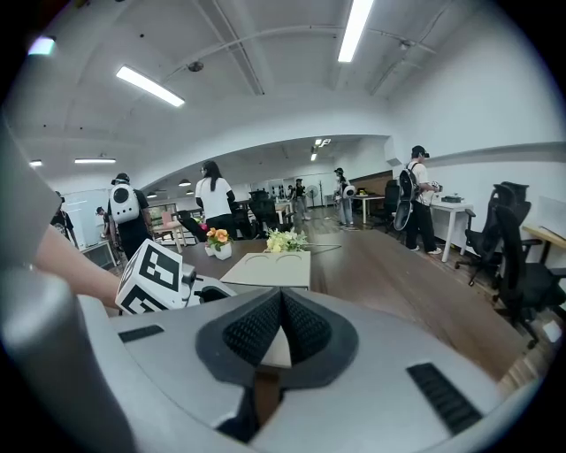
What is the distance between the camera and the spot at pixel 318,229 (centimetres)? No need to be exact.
~338 cm

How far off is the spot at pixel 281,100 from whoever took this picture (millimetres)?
~2228 mm

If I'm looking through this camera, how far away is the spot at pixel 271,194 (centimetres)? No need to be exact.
~488 cm

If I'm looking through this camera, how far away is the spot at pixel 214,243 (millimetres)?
~529 mm

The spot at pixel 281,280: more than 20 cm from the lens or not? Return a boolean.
true

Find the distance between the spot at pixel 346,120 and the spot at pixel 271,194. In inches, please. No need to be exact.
~133 in

